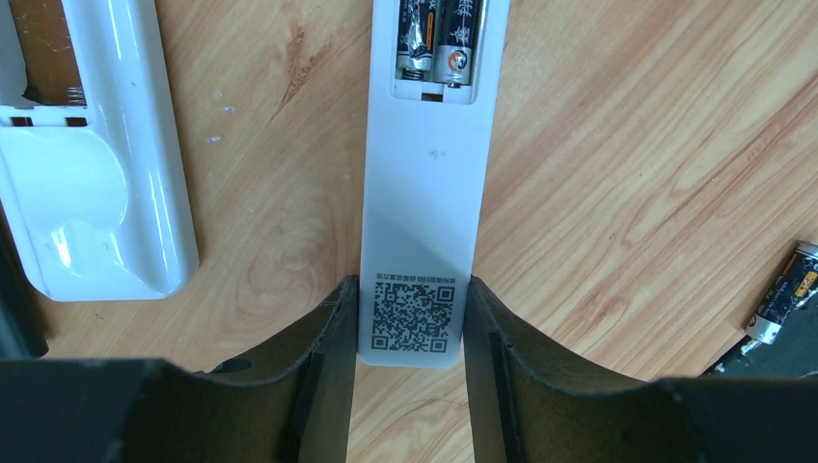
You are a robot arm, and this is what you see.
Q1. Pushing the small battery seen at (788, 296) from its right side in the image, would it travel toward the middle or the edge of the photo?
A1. The middle

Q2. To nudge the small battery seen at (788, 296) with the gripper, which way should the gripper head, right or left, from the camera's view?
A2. Right

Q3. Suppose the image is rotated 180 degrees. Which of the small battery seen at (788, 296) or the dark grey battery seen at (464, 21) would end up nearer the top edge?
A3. The small battery

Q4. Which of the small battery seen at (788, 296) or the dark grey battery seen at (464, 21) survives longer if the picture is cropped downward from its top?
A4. The small battery

